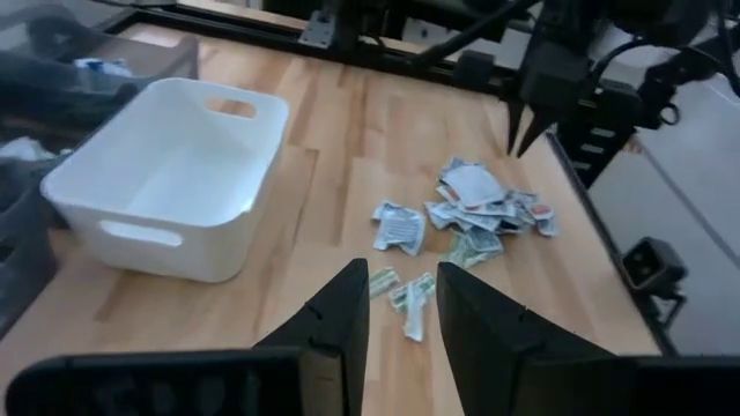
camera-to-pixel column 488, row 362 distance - 71 mm
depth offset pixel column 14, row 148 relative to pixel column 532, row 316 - 295 mm
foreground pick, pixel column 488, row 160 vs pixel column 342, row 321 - pixel column 342, row 321
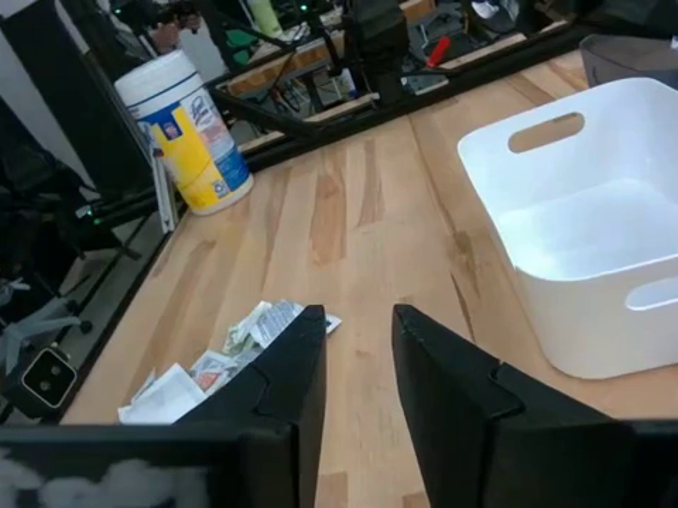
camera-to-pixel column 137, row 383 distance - 405 mm
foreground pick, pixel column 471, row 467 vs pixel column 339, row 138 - pixel column 471, row 467
